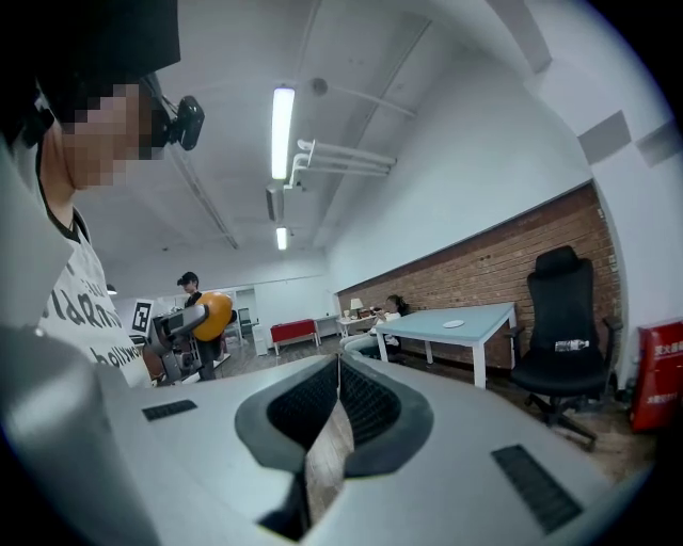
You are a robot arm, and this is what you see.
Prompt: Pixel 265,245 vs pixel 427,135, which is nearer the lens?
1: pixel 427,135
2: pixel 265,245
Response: 1

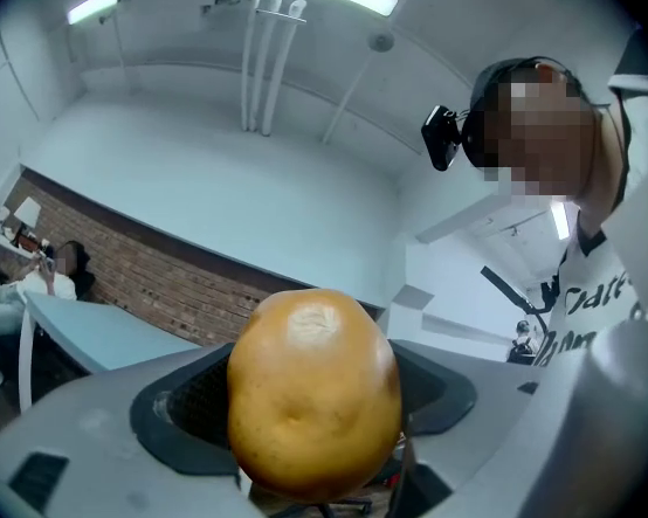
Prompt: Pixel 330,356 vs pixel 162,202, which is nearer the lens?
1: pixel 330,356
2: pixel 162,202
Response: 1

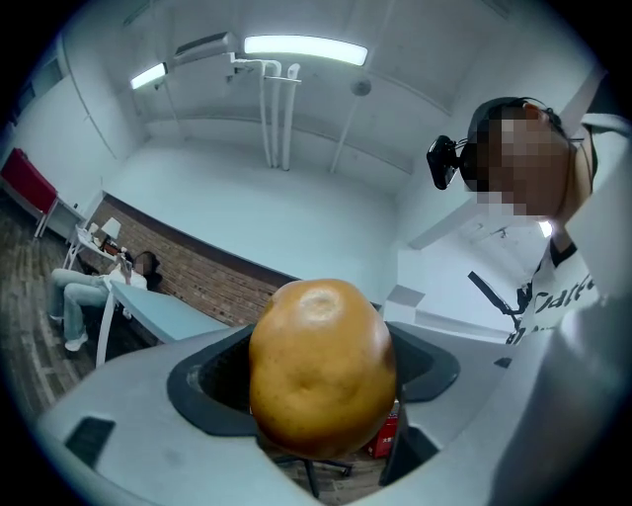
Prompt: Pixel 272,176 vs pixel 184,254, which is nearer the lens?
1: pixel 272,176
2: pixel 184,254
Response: 2

